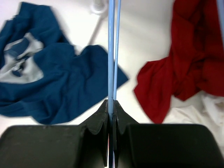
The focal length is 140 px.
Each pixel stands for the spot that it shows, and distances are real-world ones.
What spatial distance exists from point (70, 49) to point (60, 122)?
0.655 feet

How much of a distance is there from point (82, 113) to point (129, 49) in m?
0.236

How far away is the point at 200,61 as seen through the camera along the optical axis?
0.375 meters

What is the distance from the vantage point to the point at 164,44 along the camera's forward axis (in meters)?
0.422

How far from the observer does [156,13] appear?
44.9 cm

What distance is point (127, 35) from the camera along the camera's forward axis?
1.429 feet

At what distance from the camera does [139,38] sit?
431 millimetres

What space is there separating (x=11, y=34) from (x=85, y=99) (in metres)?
0.295

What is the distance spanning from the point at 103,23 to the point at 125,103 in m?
0.268

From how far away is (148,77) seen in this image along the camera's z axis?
0.377 meters

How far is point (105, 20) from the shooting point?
452mm

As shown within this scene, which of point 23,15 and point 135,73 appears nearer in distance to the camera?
point 135,73

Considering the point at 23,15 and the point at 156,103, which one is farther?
the point at 23,15

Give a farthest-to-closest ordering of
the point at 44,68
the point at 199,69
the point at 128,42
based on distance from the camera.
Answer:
the point at 128,42 > the point at 44,68 > the point at 199,69

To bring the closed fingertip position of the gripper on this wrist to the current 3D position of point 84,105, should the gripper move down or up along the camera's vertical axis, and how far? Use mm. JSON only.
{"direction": "down", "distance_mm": 42}

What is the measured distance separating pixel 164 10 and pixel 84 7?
0.882ft

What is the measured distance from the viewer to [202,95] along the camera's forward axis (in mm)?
331

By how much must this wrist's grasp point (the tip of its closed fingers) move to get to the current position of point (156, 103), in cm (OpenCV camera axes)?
(12.3, 3.2, 22.0)

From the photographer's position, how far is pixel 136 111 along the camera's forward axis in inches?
14.97

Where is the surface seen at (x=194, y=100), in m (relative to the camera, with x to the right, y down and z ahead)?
(0.230, 0.046, 0.374)

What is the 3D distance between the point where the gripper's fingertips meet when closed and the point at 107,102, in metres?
0.019

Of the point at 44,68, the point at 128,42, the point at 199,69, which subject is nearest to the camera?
the point at 199,69

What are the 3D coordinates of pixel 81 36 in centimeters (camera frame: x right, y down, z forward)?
(-9.5, -15.2, 44.3)

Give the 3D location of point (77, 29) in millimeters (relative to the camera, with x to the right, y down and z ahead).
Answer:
(-110, -176, 449)

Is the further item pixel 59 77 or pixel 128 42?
pixel 128 42

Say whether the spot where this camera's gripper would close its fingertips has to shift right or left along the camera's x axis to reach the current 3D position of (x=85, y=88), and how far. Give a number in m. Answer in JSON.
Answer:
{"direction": "left", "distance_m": 0.073}
